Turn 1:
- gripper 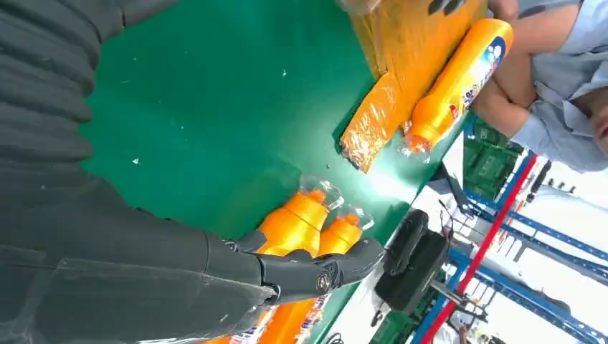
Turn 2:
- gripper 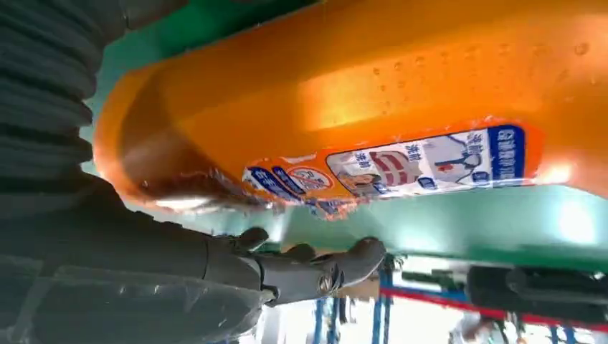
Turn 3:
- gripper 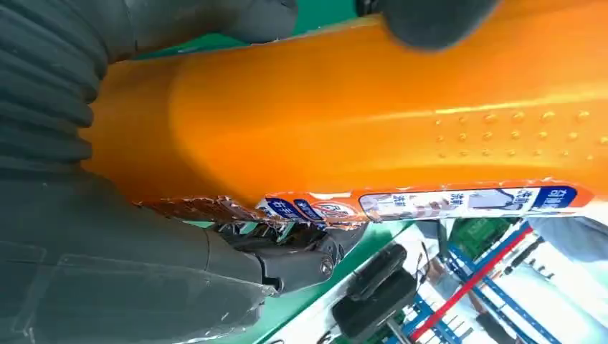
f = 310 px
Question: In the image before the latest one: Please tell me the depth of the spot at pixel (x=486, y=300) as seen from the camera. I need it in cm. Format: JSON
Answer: {"result_cm": 77.1}

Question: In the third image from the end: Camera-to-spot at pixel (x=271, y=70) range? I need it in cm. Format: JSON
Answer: {"result_cm": 30.6}

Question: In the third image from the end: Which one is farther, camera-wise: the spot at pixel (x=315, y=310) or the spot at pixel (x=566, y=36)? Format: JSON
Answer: {"result": "spot at pixel (x=566, y=36)"}

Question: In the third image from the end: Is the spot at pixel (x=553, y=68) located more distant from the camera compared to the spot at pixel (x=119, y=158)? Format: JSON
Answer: {"result": true}

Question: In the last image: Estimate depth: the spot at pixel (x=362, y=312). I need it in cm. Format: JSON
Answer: {"result_cm": 87.2}

